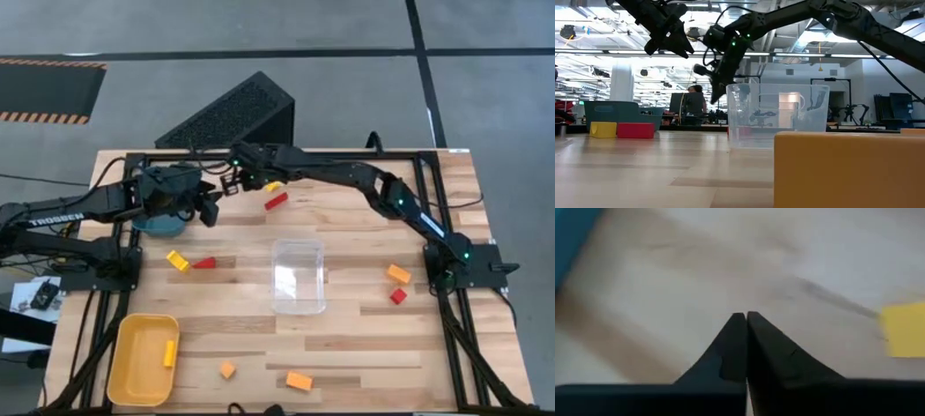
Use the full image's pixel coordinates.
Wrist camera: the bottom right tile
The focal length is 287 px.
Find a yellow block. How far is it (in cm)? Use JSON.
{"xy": [921, 328], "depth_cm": 17.3}
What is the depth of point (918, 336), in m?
0.173
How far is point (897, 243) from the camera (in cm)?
18.9
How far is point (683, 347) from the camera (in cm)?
21.8
